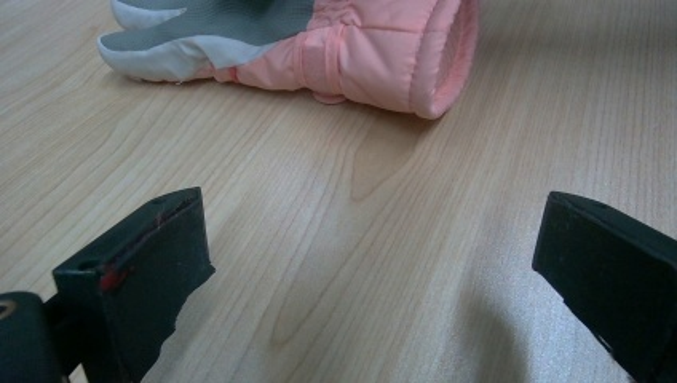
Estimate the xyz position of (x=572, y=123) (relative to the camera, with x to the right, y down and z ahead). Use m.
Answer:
(0.100, -0.029, 0.147)

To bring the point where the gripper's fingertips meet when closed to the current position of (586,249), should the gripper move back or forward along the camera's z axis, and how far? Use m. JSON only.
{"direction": "back", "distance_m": 0.041}

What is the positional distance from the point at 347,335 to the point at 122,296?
2.67 inches

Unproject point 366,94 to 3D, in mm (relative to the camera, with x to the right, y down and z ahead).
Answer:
(12, -41, 147)

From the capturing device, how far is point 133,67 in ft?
0.599

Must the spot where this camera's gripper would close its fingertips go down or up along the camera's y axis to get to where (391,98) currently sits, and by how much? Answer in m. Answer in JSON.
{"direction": "up", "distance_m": 0.045}

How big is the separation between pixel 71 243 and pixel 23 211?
0.034 meters

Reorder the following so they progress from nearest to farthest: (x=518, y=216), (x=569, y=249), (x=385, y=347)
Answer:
(x=569, y=249)
(x=385, y=347)
(x=518, y=216)

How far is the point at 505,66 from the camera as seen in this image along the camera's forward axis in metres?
0.172

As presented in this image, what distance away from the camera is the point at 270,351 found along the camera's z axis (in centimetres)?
10.7

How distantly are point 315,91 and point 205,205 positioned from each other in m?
0.075

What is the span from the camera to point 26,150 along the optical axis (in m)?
0.172

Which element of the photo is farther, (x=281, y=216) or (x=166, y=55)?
(x=166, y=55)

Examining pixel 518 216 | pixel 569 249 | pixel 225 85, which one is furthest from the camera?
pixel 225 85

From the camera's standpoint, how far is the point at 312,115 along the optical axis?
0.165 meters

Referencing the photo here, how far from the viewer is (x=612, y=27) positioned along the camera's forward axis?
0.181 meters

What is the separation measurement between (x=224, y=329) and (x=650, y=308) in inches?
4.27

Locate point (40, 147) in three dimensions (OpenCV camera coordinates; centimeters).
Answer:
(-14.9, -2.2, 17.2)

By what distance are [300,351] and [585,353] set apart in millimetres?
83

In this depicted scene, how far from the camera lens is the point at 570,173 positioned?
5.23 inches

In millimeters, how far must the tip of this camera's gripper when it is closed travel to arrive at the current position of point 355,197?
24

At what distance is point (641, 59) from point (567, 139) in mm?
69

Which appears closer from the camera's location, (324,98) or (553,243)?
(553,243)

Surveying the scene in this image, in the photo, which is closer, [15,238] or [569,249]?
[569,249]

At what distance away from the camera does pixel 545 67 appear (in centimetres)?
16.8

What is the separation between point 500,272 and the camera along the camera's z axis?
114mm

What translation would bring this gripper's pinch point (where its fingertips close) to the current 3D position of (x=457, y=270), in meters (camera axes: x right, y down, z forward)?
(0.030, 0.019, 0.003)
